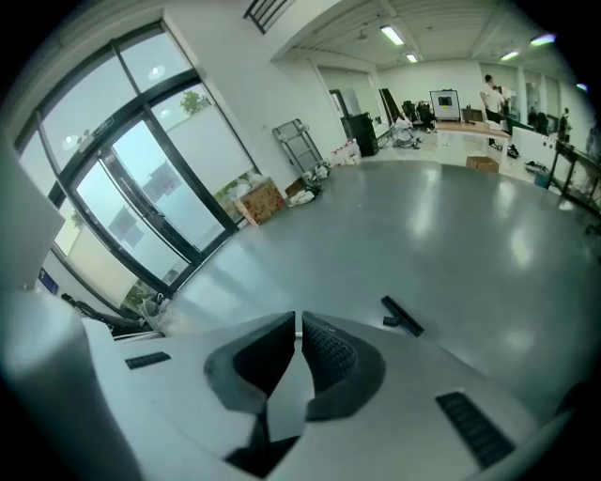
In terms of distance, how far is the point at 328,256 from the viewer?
3.439ft

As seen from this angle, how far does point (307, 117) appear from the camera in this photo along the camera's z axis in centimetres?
211.1

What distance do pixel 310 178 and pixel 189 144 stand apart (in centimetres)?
189.3

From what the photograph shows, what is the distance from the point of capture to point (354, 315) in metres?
0.678

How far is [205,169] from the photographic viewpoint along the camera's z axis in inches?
66.48

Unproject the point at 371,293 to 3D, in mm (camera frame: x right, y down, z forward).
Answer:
(401, 277, 717)

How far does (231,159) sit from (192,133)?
0.699 m

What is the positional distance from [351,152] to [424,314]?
3.374 meters

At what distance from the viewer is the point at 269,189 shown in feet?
6.430

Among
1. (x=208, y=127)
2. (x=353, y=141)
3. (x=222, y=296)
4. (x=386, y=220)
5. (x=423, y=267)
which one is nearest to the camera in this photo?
(x=423, y=267)

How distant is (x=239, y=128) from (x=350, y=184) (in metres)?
1.762

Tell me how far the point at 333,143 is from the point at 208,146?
7.951 ft

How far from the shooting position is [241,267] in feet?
4.748

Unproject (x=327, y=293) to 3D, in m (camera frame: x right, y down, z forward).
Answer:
(0.173, 0.308, 0.841)

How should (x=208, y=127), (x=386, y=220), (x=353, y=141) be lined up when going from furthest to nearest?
(x=353, y=141)
(x=208, y=127)
(x=386, y=220)

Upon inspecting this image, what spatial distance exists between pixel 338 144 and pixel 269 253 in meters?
2.908

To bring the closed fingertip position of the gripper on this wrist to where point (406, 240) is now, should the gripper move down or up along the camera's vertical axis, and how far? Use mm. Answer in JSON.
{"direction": "up", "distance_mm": 72}

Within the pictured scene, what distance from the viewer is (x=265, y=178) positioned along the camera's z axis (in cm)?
186.2

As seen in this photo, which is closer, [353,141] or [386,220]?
[386,220]

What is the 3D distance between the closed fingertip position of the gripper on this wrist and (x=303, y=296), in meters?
0.843

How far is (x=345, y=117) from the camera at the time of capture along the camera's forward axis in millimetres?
2959

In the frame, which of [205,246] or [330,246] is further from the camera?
[205,246]

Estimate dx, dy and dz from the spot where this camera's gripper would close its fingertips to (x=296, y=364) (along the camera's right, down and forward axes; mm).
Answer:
(-8, 574, 498)

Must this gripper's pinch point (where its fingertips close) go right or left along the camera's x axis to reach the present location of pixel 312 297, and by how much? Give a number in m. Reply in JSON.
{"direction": "right", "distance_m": 0.089}

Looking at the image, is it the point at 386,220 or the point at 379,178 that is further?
the point at 379,178

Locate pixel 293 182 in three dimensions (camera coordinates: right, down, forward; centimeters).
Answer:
(-10.0, -105.8, 234.3)

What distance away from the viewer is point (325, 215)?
1.459 metres
